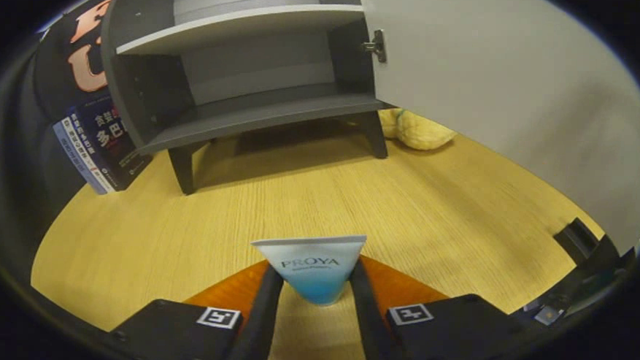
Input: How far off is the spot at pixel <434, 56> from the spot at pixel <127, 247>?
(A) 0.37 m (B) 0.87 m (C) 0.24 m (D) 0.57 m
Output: D
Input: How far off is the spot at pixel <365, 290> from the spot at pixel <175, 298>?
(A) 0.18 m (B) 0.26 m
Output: B
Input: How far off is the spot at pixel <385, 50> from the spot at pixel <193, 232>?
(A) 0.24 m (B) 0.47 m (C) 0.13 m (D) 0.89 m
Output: B
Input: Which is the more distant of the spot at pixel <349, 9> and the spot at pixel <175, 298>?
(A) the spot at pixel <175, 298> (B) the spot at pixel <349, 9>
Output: B
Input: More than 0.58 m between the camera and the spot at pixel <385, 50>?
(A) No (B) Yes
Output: A
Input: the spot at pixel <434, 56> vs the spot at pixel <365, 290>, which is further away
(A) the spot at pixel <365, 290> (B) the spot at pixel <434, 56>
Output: B
